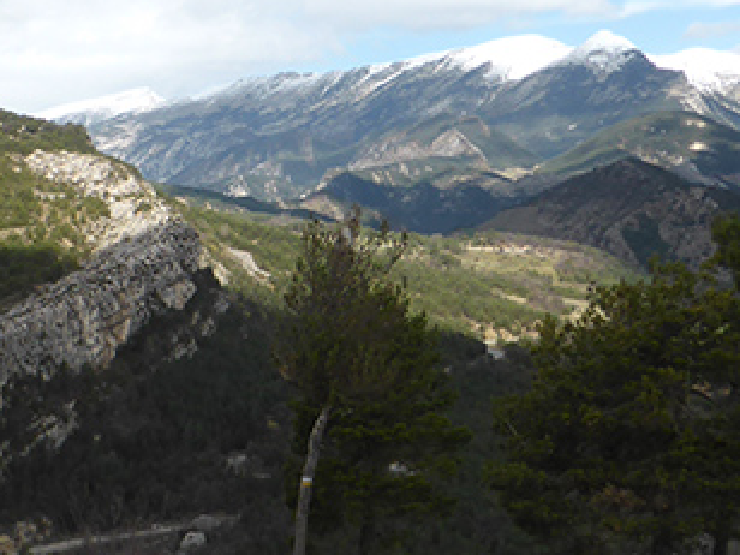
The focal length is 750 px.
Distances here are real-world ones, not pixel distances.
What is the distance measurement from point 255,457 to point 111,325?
1863cm

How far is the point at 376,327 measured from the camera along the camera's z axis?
69.9ft

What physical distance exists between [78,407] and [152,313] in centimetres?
1733

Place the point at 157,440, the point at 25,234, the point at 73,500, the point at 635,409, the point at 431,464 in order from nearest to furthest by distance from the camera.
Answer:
the point at 635,409 → the point at 431,464 → the point at 73,500 → the point at 157,440 → the point at 25,234

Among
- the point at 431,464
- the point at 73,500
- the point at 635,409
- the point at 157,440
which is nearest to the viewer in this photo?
the point at 635,409

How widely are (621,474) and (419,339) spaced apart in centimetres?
721

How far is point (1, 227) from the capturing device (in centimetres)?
7269

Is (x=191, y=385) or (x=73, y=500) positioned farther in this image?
(x=191, y=385)

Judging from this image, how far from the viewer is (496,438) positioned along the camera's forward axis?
2794 inches

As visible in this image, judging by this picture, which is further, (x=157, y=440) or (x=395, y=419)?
(x=157, y=440)

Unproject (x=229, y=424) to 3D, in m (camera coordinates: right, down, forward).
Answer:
(-12.64, 13.02, 66.03)

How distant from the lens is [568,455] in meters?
22.4

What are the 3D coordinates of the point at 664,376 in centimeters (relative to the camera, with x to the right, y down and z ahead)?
(755, 257, 2028)

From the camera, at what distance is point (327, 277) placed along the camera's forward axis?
21.4 metres

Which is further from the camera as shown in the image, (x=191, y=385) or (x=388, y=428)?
(x=191, y=385)

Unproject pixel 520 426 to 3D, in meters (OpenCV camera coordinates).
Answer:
(4.45, 4.51, 23.24)

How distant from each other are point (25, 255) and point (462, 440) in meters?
55.4

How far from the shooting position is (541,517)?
21.7m

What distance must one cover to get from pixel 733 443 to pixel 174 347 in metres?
63.8

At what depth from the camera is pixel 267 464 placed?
60.6 metres

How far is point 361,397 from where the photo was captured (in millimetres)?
22668

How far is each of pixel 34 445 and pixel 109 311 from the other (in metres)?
16.6

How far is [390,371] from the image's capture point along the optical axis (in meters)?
21.3
